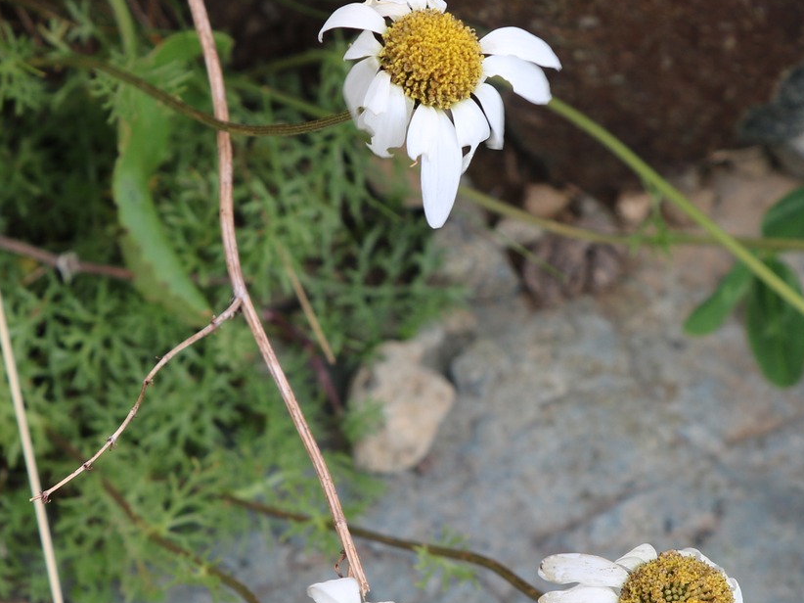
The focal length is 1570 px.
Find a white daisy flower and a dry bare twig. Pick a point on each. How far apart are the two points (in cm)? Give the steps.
White daisy flower: at (433, 82), depth ≈ 22.9 cm
Dry bare twig: at (141, 394), depth ≈ 22.4 cm
Difference in the image plane ≈ 6.2 cm
Depth difference = 22.9 - 22.4 = 0.5 cm
Straight-line distance = √(difference in the image plane² + depth difference²) = √(6.2² + 0.5²) = 6.2 cm
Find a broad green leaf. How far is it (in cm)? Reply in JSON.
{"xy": [140, 181], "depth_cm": 29.3}
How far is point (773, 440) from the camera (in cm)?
34.4
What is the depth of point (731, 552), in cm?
32.4
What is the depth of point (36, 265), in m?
0.32
